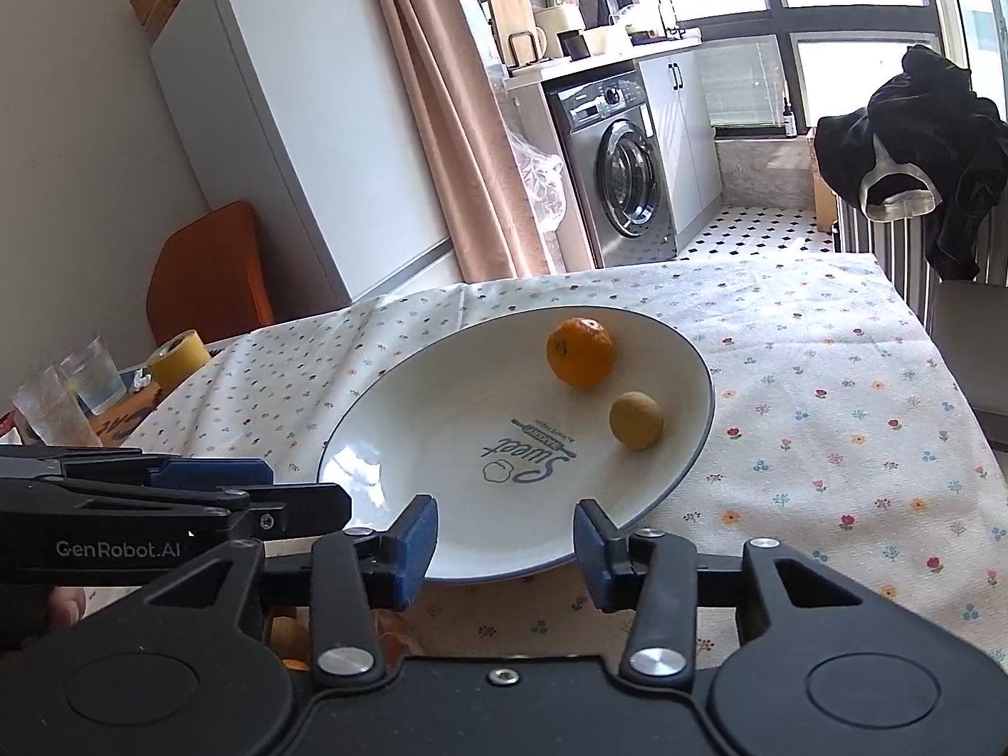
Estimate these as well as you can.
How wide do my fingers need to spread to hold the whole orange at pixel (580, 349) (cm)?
4.0 cm, roughly.
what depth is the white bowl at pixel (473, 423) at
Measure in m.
The camera is 0.323 m from the white bowl at pixel (473, 423).
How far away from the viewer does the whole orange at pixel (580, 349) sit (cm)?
30.1 cm.
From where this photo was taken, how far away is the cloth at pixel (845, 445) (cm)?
The depth is 21.9 cm.
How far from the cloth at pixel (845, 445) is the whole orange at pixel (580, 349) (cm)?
roughly 15.5 cm
